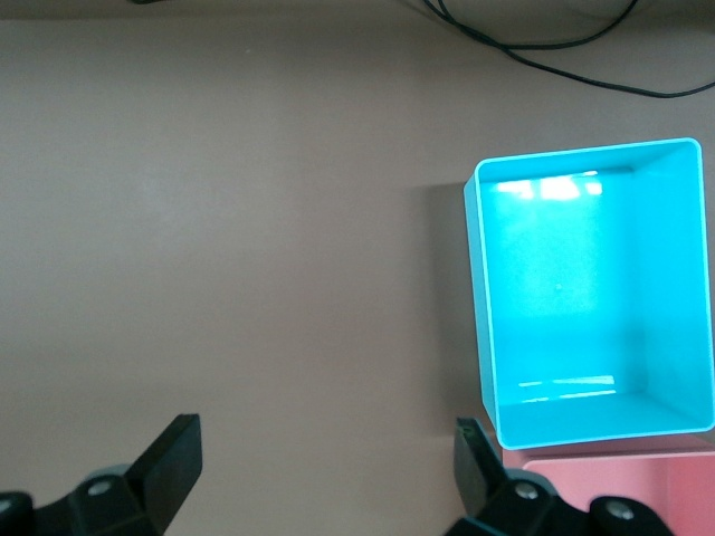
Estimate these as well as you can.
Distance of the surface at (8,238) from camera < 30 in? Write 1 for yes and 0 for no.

1

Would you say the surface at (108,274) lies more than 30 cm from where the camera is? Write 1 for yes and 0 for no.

1

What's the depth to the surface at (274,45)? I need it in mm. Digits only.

557

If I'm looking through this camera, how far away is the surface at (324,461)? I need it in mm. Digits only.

582

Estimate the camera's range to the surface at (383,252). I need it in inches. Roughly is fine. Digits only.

22

